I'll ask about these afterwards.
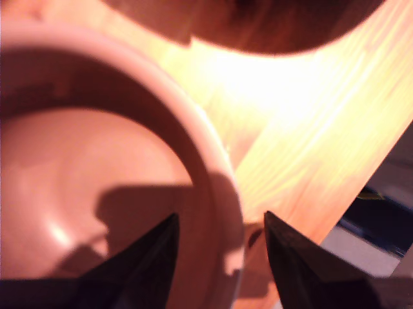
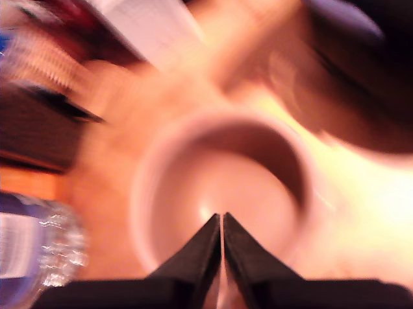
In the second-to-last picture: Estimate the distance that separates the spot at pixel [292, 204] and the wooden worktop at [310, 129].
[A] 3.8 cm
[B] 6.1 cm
B
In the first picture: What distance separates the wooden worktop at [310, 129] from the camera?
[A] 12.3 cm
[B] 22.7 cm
B
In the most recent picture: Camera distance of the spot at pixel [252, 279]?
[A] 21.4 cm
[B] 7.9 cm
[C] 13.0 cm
B
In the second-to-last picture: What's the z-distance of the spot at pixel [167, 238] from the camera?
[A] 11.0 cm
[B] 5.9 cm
A
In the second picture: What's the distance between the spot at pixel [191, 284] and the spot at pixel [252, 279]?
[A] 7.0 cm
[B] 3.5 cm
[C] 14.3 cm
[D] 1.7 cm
D
